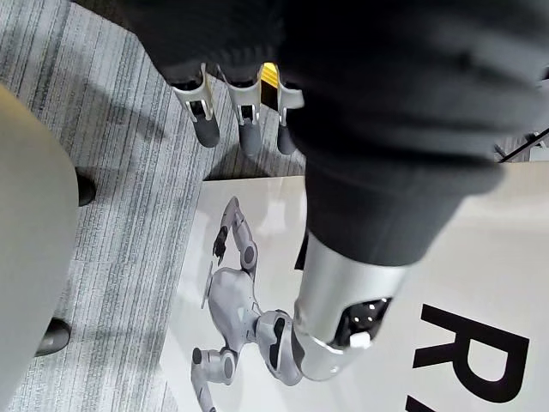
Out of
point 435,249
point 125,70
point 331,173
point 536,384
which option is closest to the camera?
point 331,173

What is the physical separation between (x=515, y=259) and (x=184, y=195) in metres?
0.634

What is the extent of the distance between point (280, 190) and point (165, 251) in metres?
0.420

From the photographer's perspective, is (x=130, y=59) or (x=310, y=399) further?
(x=130, y=59)

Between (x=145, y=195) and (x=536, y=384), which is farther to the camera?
(x=145, y=195)

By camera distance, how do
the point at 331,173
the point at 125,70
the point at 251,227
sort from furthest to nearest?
the point at 125,70, the point at 251,227, the point at 331,173

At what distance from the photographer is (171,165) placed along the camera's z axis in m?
0.633

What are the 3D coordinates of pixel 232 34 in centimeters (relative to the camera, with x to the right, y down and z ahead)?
(-1.2, -4.3, 6.3)

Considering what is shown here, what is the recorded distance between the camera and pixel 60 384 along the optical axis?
56.8cm

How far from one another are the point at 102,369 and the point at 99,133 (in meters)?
0.539

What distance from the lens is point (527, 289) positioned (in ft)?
0.517

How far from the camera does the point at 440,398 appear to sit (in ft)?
0.587

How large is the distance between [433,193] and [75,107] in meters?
0.703

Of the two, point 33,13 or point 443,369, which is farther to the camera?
point 33,13

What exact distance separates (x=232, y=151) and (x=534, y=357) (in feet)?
2.158

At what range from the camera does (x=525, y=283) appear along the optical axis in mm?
159

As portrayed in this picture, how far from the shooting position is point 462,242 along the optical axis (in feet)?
0.622

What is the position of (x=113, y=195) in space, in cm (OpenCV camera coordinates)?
(-37.3, -3.9, 58.0)

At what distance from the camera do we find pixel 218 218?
1.725ft

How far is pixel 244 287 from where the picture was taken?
38.5 cm

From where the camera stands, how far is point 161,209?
0.634 m

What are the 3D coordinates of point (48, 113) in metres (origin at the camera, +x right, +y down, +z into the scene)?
(-0.468, -0.199, 0.522)

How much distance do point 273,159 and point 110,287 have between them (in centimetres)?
50.3
